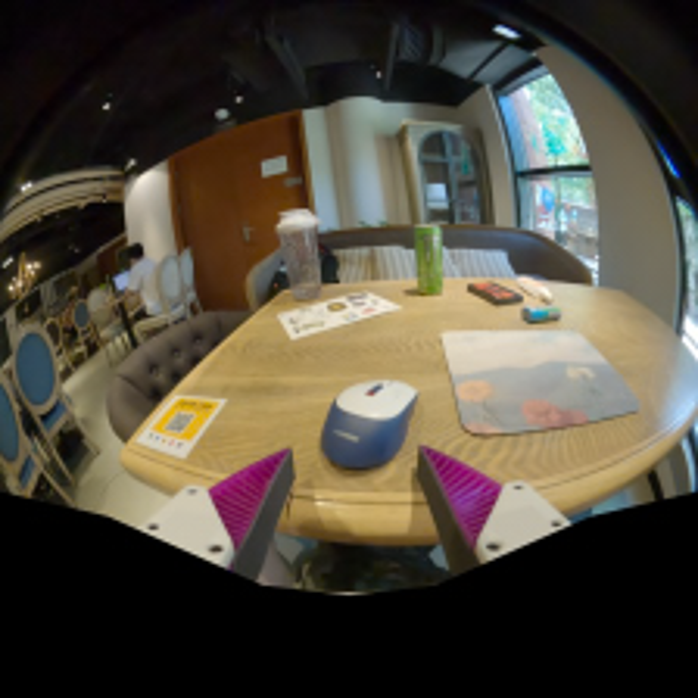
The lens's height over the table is 7.1 inches.
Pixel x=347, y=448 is 0.9 inches above the table.
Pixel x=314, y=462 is 0.0 inches above the table.
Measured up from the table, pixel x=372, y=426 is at 1.2 inches.
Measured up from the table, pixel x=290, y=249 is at 5.0 inches.
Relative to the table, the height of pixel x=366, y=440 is 1.0 inches.
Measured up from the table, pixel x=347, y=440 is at 1.0 inches.
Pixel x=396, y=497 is 0.0 inches above the table.
